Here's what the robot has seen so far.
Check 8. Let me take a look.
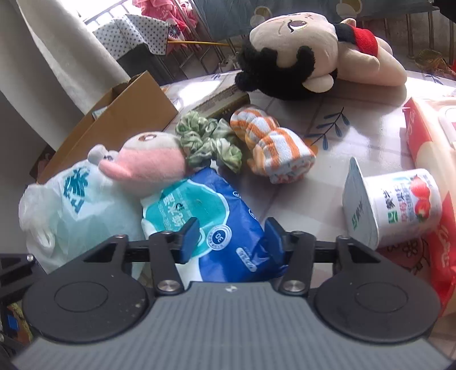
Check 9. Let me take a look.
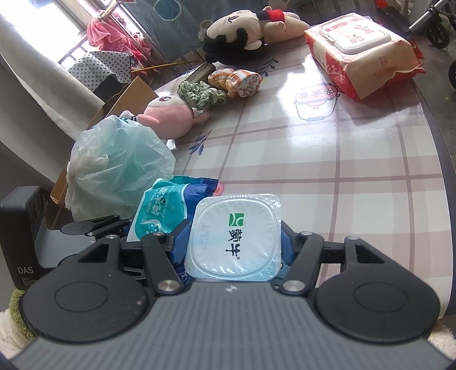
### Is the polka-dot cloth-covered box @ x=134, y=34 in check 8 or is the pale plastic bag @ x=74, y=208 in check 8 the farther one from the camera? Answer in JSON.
{"value": "polka-dot cloth-covered box"}

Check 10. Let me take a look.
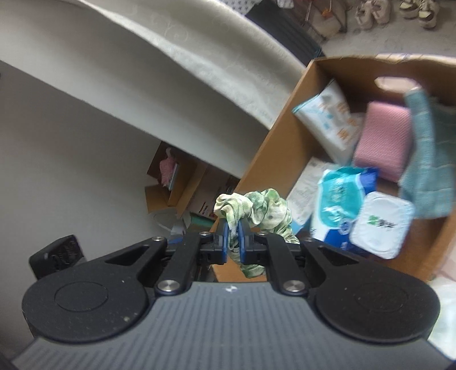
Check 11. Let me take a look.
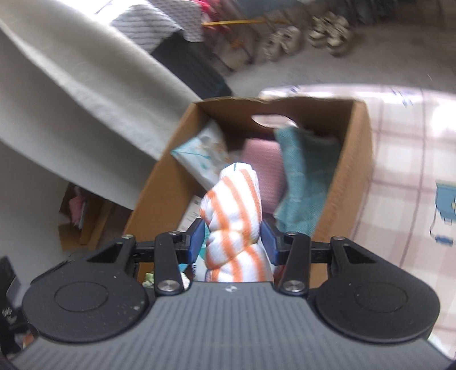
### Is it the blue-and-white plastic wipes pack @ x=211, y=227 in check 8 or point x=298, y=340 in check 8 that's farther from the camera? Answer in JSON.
{"value": "blue-and-white plastic wipes pack @ x=211, y=227 in check 8"}

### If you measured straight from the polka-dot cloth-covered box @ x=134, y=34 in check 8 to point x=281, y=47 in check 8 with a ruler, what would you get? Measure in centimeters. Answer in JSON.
{"value_cm": 116.8}

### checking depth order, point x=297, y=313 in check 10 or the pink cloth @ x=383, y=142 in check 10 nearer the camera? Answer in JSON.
{"value": "point x=297, y=313 in check 10"}

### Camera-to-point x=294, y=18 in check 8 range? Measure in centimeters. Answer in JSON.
{"value_cm": 20.8}

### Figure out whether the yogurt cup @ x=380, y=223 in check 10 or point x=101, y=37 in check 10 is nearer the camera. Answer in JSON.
{"value": "yogurt cup @ x=380, y=223 in check 10"}

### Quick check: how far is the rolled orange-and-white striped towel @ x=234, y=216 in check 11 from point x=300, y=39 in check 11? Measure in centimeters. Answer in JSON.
{"value_cm": 130.9}

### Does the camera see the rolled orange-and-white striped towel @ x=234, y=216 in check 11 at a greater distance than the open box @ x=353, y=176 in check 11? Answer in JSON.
{"value": false}

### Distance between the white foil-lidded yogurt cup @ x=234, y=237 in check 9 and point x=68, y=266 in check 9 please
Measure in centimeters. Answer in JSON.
{"value_cm": 8.4}

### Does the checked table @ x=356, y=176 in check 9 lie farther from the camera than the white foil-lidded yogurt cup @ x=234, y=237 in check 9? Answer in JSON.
{"value": true}

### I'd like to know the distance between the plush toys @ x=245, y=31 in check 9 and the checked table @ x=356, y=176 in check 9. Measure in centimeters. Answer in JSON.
{"value_cm": 33.9}

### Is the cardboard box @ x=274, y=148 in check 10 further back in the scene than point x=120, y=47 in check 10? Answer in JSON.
{"value": false}

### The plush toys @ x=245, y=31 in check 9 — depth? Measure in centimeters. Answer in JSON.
{"value_cm": 34.7}

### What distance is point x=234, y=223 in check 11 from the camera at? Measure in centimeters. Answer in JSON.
{"value_cm": 12.0}

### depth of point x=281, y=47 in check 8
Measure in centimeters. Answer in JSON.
{"value_cm": 20.3}

